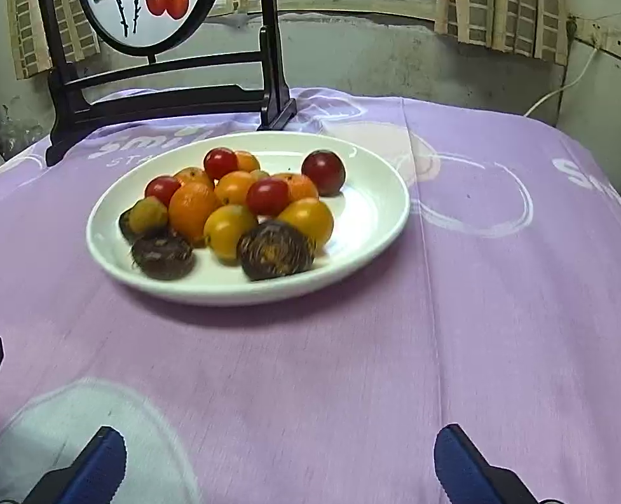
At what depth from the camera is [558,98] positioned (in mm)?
887

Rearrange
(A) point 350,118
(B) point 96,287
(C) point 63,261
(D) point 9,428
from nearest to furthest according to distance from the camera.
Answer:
1. (D) point 9,428
2. (B) point 96,287
3. (C) point 63,261
4. (A) point 350,118

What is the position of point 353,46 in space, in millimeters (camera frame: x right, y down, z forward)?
(126, -576, 978)

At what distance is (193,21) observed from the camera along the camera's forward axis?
398 mm

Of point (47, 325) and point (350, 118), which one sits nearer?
point (47, 325)

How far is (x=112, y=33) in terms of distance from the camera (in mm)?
468

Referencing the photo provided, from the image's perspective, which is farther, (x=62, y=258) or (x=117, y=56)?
(x=117, y=56)

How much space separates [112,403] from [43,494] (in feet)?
0.464

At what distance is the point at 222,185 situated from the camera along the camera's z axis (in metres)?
0.301

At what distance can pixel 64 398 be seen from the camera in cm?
18.6

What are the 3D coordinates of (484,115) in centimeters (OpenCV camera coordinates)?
(25.8, -21.1, 52.2)

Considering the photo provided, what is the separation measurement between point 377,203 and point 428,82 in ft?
2.811

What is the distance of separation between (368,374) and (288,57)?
1040 millimetres

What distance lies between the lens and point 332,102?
55.9cm

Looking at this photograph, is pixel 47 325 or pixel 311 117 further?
pixel 311 117

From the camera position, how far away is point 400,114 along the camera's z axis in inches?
19.68

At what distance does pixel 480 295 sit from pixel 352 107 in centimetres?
38.0

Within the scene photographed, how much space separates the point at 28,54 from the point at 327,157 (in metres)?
1.132

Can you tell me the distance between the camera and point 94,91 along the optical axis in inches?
44.89

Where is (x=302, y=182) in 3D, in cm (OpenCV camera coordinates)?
(-0.6, -5.3, 29.2)

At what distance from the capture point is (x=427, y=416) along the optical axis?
181mm

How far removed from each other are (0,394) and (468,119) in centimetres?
60.2

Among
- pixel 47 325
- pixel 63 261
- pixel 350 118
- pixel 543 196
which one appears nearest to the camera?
pixel 47 325
